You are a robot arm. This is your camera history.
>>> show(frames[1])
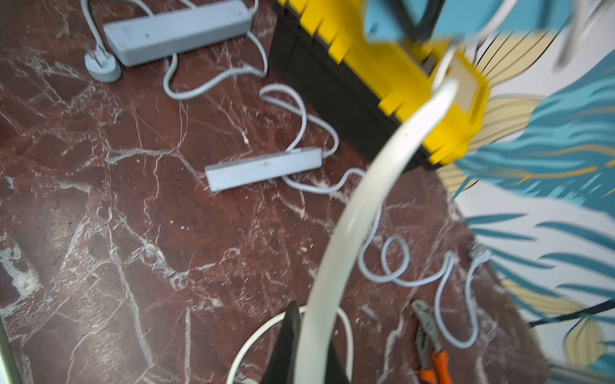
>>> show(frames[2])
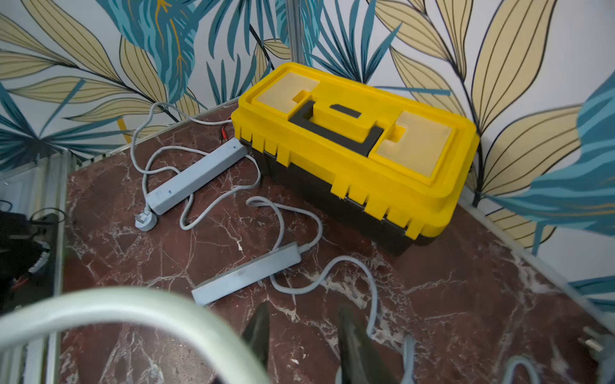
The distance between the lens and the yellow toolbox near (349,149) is 28 centimeters.
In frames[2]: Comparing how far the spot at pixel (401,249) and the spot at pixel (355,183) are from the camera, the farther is the spot at pixel (401,249).
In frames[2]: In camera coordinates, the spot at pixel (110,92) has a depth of 56 centimeters.
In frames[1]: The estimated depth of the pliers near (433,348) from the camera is 38 centimeters.
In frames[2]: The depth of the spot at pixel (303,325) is 33 centimeters.
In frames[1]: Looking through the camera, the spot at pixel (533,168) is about 42 centimeters away.
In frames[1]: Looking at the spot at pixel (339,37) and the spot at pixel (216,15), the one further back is the spot at pixel (216,15).
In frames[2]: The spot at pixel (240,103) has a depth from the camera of 35 centimeters.
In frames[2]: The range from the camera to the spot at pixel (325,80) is 37 centimeters.
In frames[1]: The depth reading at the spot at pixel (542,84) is 38 centimeters.
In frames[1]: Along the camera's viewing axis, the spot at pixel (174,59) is 35 centimeters out.
